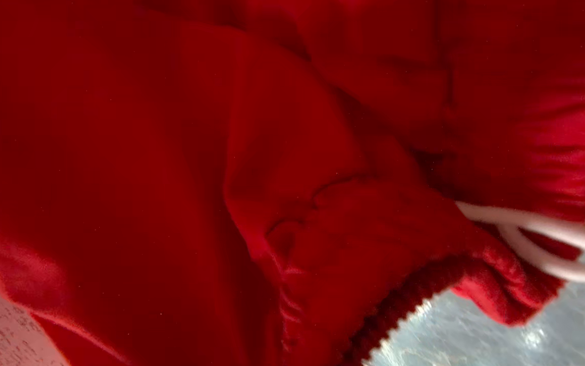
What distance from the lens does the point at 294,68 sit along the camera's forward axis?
135 mm

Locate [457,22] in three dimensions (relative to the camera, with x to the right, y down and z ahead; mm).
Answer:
(47, -43, 96)

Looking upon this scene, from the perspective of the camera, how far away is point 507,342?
0.19 meters

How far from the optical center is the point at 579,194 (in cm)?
9.9

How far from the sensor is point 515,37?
0.09 meters

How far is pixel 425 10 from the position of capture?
100 millimetres

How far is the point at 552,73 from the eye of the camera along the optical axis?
90 mm

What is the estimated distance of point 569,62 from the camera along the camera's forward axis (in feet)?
0.29

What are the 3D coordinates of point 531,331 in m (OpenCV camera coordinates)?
(0.121, 0.070, 0.167)

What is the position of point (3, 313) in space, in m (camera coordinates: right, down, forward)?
(-0.560, 0.238, 0.684)

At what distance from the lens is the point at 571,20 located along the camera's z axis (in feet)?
0.27

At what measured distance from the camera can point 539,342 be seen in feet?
0.55
